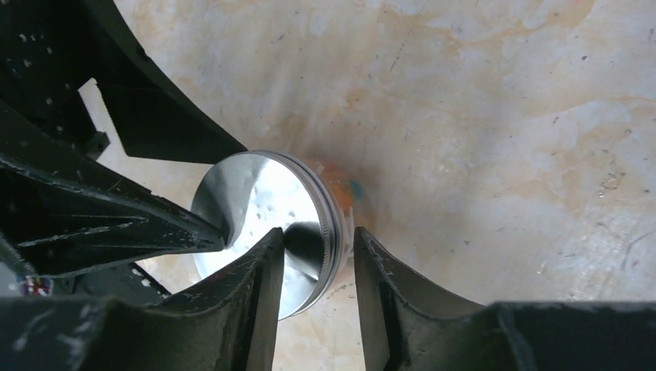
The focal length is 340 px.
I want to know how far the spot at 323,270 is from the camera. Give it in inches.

5.6 in

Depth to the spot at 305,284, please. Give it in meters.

0.145 m

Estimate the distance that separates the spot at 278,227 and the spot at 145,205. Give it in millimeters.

55 mm

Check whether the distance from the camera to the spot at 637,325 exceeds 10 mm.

Yes

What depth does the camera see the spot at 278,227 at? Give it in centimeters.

14.3 cm

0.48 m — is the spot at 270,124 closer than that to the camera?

Yes

